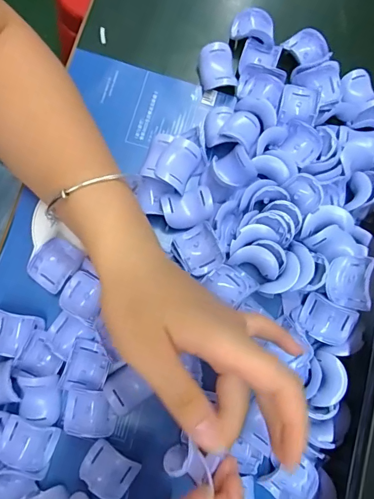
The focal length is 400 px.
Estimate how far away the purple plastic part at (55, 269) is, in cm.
29.7
